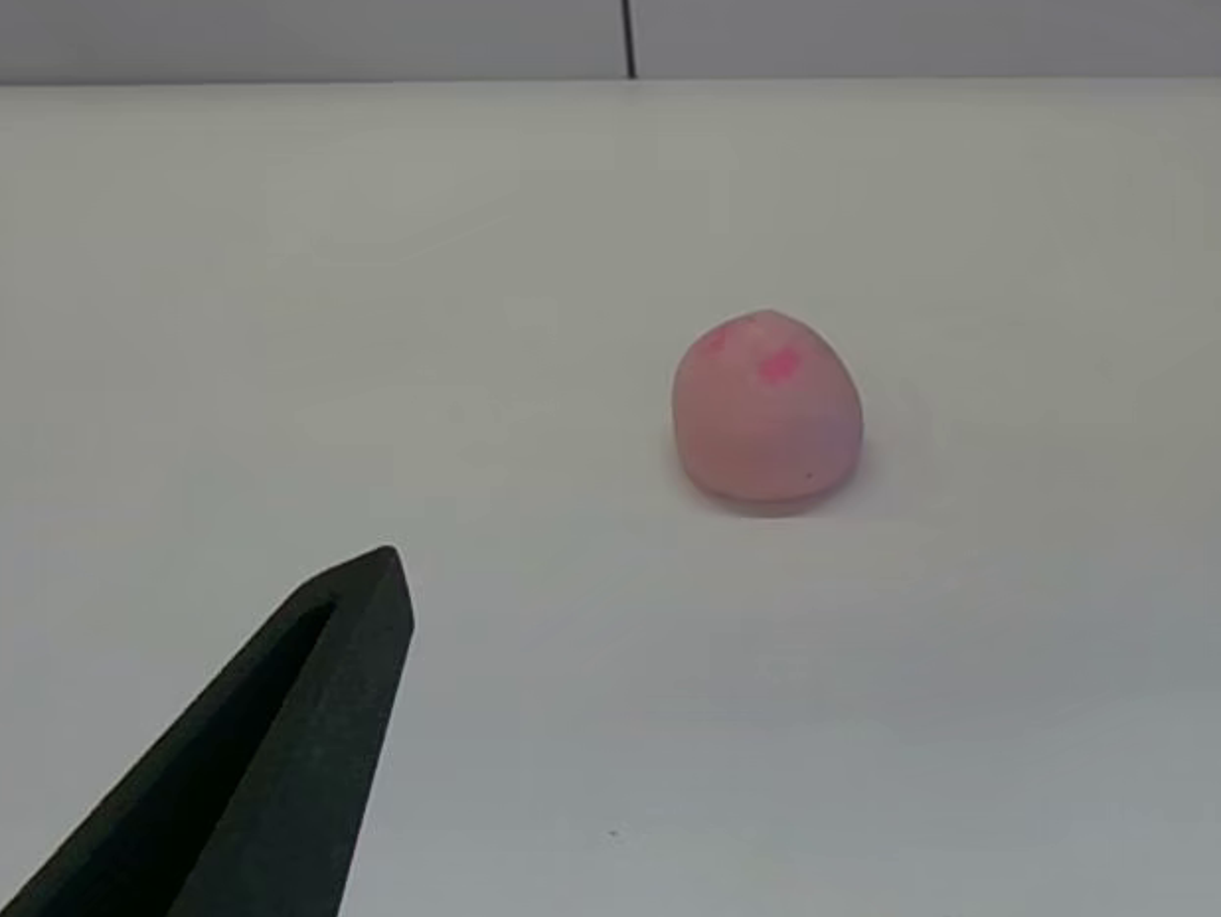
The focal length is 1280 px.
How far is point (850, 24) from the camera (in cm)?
62.2
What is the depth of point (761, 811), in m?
0.318
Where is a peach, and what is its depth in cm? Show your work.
Position in the image: (765, 412)
Edge pixels: (767, 311), (767, 514)
Apparent size = 514 - 311 = 203 px
Real size ≈ 6.3 cm
Depth = focal length · real size / apparent size = 1280 · 6.3 / 203 = 39.7 cm
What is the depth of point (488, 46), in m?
0.631
